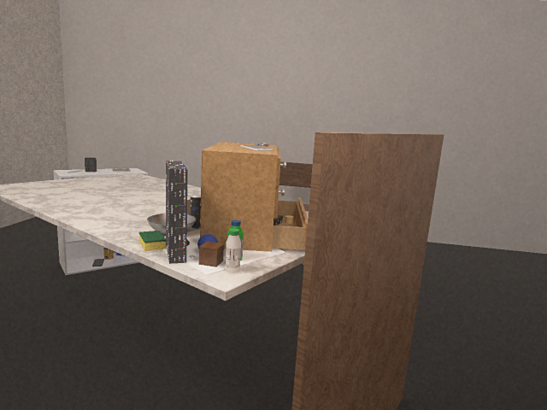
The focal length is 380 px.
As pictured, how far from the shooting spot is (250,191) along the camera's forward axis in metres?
1.272

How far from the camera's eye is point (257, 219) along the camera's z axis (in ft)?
4.242

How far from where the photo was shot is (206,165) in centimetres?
125.2

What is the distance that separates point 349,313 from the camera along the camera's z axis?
1042 mm

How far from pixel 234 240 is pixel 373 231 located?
0.395 m

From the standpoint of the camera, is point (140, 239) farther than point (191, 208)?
No

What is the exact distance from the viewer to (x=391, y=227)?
3.952 feet

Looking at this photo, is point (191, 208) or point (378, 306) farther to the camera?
point (191, 208)

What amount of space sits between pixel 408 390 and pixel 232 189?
1370 mm

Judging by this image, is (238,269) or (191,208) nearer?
(238,269)

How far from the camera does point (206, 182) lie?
4.150ft

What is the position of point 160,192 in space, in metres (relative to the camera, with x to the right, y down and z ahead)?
(-0.645, -0.071, 2.174)

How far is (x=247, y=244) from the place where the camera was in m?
1.313

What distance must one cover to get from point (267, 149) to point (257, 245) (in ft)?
1.126

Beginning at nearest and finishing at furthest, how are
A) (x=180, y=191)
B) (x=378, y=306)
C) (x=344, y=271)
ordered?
(x=344, y=271) → (x=180, y=191) → (x=378, y=306)

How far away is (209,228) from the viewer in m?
1.300

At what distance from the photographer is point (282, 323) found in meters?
2.389

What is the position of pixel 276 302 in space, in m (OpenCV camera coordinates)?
(0.021, 0.679, 2.649)

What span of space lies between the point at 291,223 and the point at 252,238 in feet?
1.234

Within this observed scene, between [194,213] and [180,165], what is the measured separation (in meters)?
0.368

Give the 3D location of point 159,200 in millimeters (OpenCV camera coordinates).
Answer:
(-594, -24, 1985)

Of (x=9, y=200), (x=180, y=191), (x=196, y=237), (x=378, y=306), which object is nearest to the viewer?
(x=180, y=191)

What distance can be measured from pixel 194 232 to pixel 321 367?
2.412 feet
